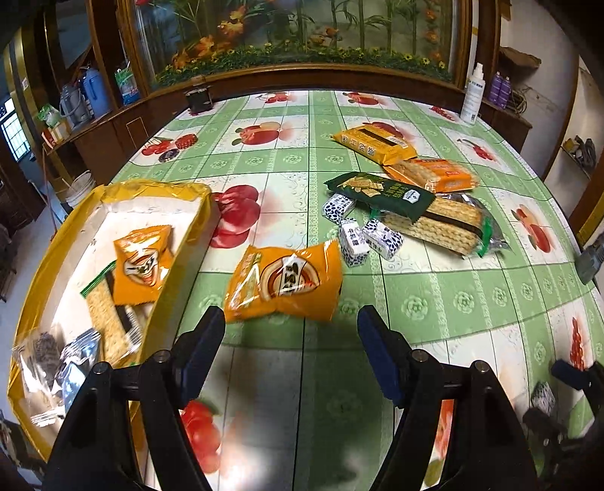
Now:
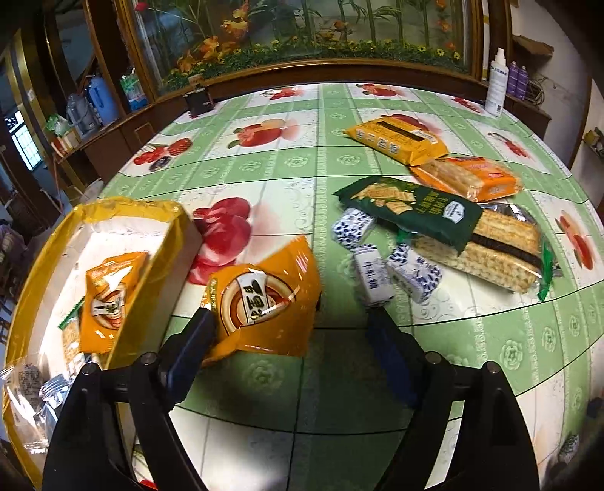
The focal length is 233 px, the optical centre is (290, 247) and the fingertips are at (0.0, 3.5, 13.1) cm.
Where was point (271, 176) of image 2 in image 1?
[273, 169]
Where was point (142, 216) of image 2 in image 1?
[167, 196]
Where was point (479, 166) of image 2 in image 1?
[439, 166]
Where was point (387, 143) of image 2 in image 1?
[366, 147]
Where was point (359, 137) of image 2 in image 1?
[344, 141]
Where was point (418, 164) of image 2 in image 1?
[390, 164]
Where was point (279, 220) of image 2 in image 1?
[281, 202]
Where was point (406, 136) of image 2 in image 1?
[382, 142]
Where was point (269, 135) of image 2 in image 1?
[268, 136]
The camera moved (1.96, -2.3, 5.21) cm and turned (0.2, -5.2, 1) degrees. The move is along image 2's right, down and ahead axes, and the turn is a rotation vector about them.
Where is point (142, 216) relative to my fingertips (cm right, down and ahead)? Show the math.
In image 1: (167, 196)
Lens distortion: too large to triangulate
Depth by eye ≈ 17.0 cm
Right of the camera ≈ -12.7 cm
Down from the camera ≈ -2.7 cm
From the fingertips = (right, down, depth) − fingertips = (-12.7, -2.7, 17.0) − (0.0, 3.5, 13.1) = (-12.7, -6.2, 3.9) cm
Between the fingers? no
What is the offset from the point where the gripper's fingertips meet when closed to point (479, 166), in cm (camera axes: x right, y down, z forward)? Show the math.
In image 1: (439, 166)
Lens distortion: too large to triangulate
Depth by eye ≈ 14.9 cm
Right of the camera ≈ 17.1 cm
Down from the camera ≈ -7.4 cm
From the fingertips = (right, down, depth) − fingertips = (17.1, -7.4, 14.9) − (0.0, 3.5, 13.1) = (17.1, -10.9, 1.8) cm
Between the fingers? no
